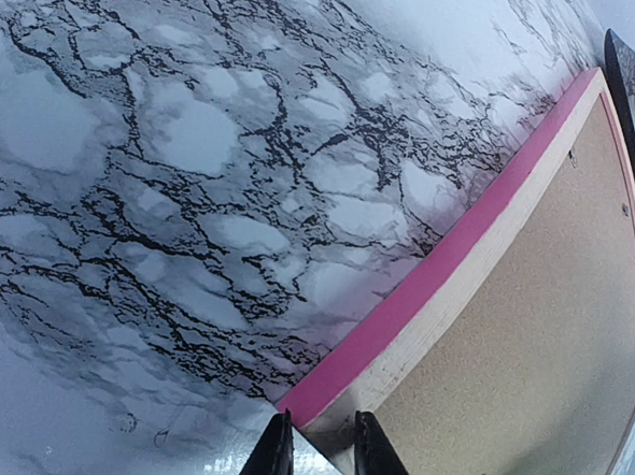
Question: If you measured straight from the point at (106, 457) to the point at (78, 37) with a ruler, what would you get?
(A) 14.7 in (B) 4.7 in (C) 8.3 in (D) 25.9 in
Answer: B

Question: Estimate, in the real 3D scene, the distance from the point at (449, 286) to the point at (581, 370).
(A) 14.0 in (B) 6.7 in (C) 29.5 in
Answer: B

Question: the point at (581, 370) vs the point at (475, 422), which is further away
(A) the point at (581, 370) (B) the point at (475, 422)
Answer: A

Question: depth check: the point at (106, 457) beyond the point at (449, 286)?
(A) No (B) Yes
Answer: A

